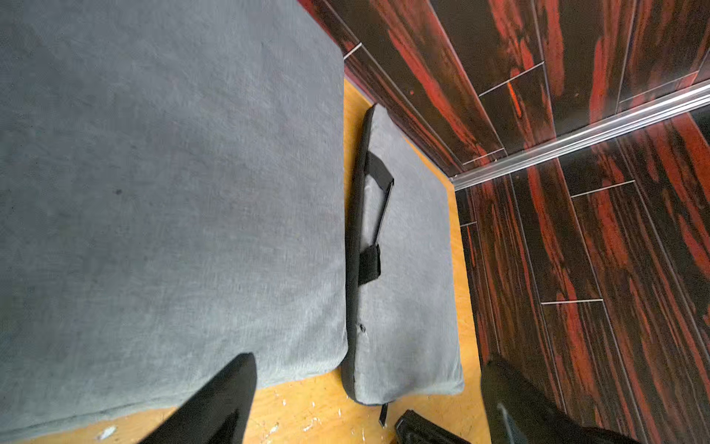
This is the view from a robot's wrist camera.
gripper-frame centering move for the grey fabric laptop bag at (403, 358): right by 5.6 cm and down by 19.7 cm
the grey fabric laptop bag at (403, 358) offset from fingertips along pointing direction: 14.4 cm
